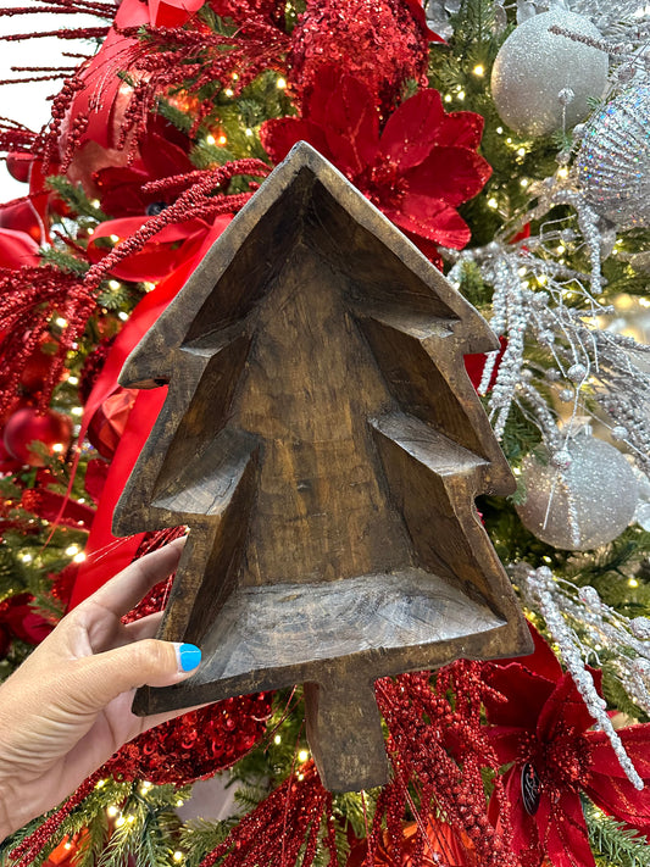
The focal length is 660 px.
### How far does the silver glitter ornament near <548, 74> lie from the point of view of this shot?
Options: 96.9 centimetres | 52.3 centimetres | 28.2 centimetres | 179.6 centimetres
52.3 centimetres

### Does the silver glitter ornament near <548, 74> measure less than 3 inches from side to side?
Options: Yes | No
No

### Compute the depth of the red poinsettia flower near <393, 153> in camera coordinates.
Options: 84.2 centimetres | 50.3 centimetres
50.3 centimetres

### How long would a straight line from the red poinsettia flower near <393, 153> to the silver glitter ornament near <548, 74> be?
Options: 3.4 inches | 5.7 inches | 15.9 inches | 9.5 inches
5.7 inches

